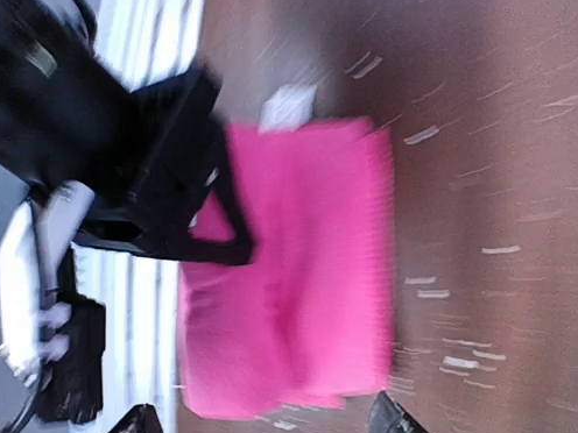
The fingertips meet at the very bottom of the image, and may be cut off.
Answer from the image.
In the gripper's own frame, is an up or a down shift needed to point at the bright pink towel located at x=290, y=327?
Go down.
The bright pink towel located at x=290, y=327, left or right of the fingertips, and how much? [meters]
Something like 0.016 meters right.
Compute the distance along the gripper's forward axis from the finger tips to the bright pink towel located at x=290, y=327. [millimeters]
Approximately 113 millimeters.
